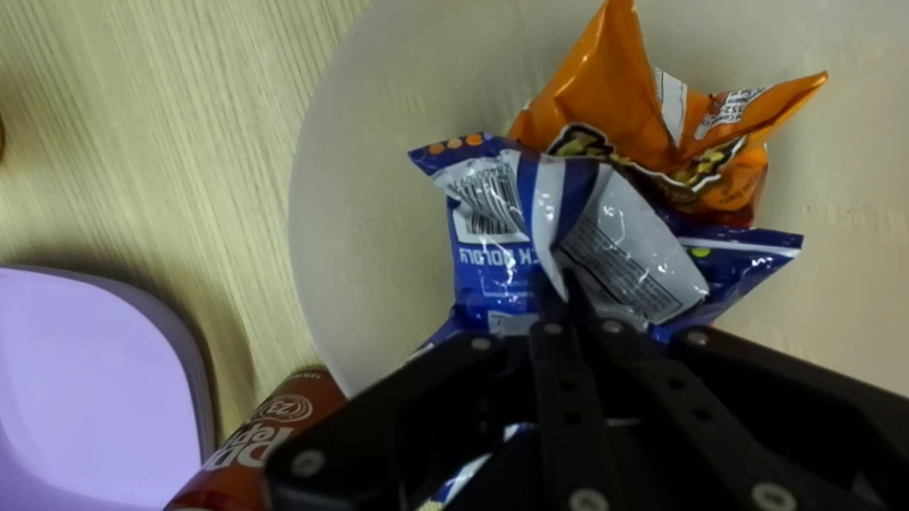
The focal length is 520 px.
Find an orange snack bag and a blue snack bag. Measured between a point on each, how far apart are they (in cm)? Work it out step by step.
Orange snack bag: at (604, 93), depth ~ 17.1 cm
Blue snack bag: at (491, 263), depth ~ 15.5 cm
Gap in the image plane ~ 6.8 cm
Depth gap = 17.1 - 15.5 = 1.6 cm
Distance = sqrt(gap in the image plane**2 + depth gap**2) = sqrt(6.8**2 + 1.6**2) = 7.0 cm
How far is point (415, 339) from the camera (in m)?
0.21
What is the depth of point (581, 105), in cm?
17.4
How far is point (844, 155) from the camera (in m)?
0.21
